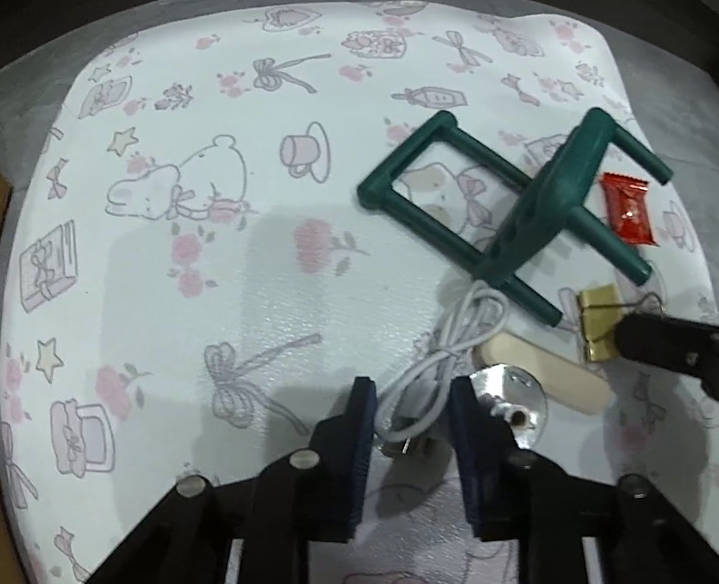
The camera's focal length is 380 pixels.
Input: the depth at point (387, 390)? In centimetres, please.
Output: 12.7 centimetres
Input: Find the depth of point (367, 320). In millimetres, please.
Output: 135 millimetres
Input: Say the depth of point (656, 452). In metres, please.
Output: 0.122 metres
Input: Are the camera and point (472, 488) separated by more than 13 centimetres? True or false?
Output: false
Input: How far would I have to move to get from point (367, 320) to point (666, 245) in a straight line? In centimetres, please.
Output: 17.3 centimetres
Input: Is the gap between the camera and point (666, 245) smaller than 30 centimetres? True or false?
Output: true
